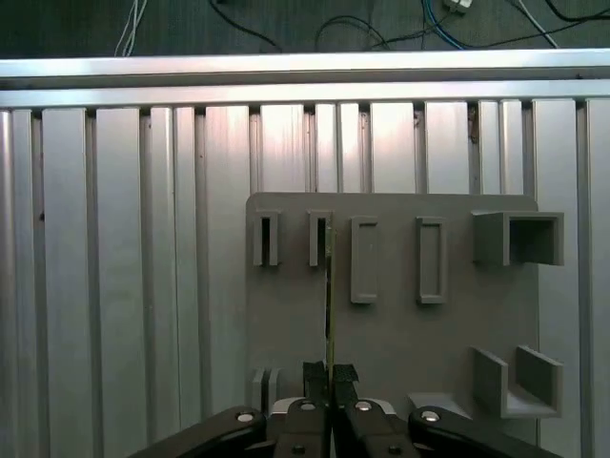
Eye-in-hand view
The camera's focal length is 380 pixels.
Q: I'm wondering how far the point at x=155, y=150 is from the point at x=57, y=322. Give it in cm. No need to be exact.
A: 14
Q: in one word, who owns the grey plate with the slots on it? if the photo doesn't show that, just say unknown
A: unknown
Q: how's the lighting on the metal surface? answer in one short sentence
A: it's uneven, with bright reflections on the shiny metal near the top.
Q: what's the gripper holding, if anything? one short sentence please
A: it's holding a thin, flat, yellowish-green piece seen edge-on.
